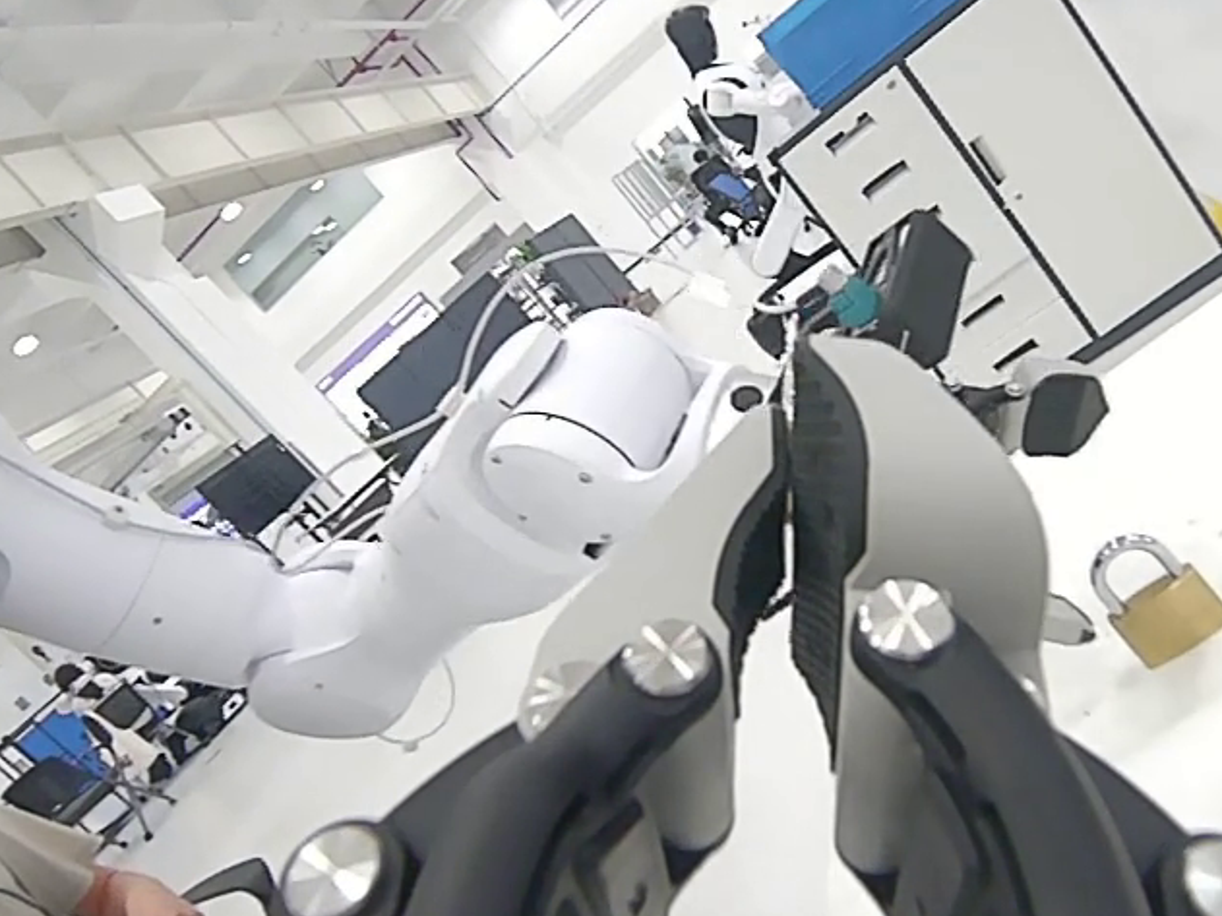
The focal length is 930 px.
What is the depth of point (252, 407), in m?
5.04
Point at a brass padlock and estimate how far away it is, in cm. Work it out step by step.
Location: (1176, 607)
Opposite edges: (1112, 624), (1191, 565)
Span in the image = sqrt((1191 - 1112)**2 + (624 - 565)**2) = 99 px
Real span ~ 4.4 cm
Distance = focal length * real span / span in the image = 930 * 4.4 / 99 = 41.3 cm
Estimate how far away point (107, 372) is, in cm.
564.0
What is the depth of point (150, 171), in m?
5.25
